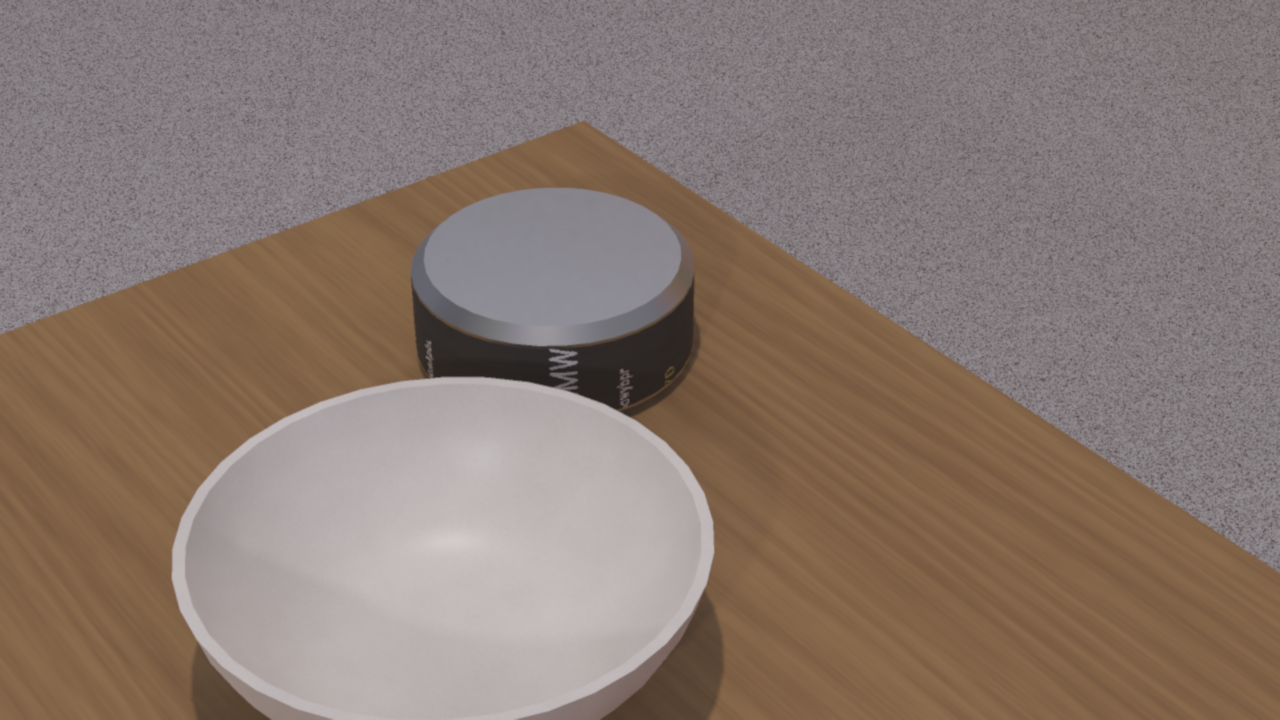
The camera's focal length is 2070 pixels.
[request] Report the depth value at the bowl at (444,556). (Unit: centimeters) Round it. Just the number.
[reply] 55
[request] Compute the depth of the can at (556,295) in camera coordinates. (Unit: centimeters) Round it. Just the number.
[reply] 60
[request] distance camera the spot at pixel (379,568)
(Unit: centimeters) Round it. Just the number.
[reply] 55
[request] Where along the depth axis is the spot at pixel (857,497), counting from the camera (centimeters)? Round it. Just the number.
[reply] 58
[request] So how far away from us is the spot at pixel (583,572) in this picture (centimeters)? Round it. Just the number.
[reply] 54
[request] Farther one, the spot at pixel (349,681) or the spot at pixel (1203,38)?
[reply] spot at pixel (1203,38)
